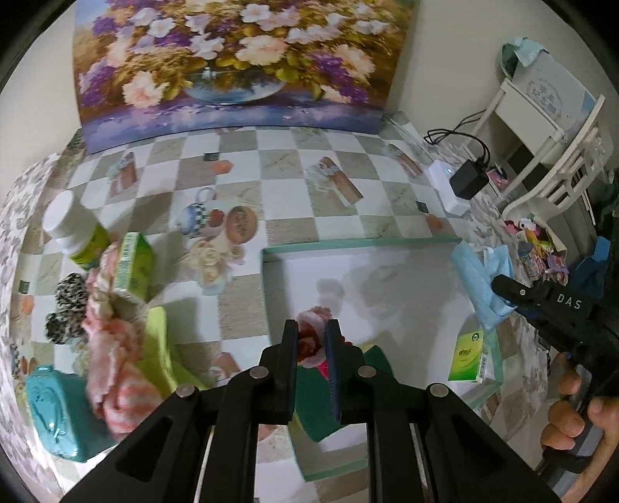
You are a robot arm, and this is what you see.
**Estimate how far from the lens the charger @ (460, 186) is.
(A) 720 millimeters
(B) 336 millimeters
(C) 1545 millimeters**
(B)

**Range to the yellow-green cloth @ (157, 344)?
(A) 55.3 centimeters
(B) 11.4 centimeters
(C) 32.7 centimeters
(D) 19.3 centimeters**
(D)

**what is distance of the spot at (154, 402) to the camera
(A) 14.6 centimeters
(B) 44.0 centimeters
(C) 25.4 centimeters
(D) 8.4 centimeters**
(A)

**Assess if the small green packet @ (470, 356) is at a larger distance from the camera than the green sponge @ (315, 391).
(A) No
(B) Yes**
(B)

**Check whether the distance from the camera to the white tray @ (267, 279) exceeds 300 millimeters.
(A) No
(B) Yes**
(A)

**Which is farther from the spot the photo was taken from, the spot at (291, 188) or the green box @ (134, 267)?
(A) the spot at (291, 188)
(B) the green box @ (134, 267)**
(A)

